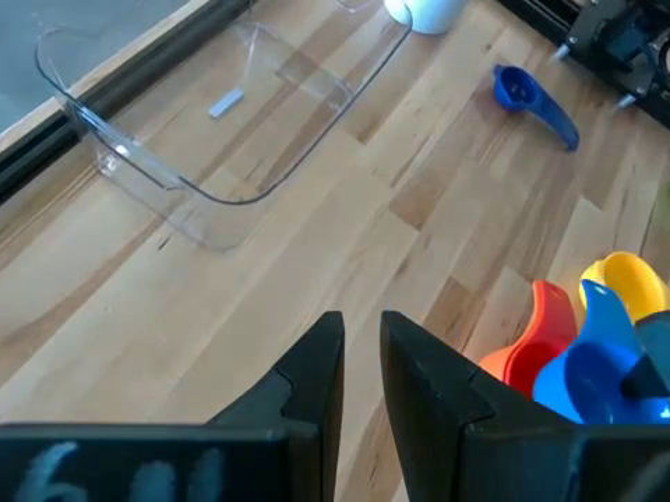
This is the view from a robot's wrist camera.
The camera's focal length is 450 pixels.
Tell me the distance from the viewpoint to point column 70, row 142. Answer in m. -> 0.357 m or so.
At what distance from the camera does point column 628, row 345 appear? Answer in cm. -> 32.3 cm from the camera.
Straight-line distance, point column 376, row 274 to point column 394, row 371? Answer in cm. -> About 31.1 cm.
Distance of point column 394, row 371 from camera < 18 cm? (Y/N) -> Y
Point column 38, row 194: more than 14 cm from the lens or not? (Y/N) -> Y
